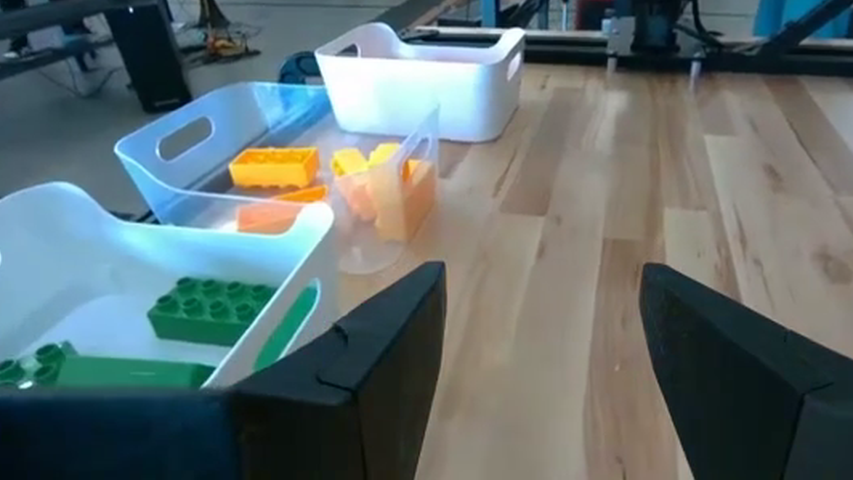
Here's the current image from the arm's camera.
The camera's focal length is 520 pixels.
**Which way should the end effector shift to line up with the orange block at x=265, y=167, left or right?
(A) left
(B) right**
(A)

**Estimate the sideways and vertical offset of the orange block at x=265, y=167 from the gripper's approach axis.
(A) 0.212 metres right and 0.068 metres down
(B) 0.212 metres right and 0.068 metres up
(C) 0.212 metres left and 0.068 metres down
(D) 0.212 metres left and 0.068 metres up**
(C)

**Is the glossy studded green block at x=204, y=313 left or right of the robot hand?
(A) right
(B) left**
(B)

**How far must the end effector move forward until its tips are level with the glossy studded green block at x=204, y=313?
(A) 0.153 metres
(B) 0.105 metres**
(A)

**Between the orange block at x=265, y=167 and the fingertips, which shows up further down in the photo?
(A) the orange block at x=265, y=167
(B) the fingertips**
(B)

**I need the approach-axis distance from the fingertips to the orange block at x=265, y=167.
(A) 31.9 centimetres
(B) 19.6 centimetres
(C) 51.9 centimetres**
(A)

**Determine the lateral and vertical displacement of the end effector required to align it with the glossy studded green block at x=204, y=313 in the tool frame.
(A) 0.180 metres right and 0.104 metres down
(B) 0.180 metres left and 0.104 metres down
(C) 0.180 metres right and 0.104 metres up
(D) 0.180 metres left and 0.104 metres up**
(B)

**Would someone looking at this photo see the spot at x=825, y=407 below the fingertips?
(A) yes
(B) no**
(A)

